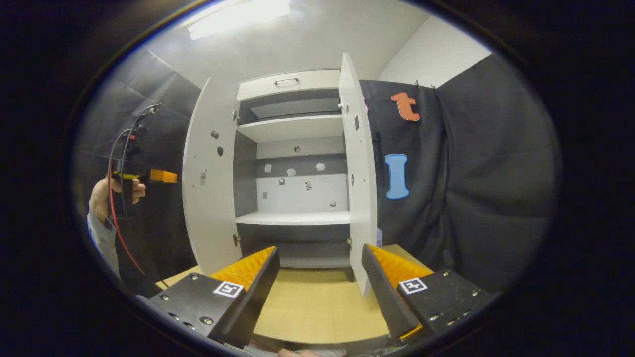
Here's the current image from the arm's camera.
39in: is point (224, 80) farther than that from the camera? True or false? False.
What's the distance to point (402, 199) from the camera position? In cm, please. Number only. 90
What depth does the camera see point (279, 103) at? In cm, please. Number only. 70
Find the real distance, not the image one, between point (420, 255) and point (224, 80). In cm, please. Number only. 171
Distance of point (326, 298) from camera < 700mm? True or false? True.
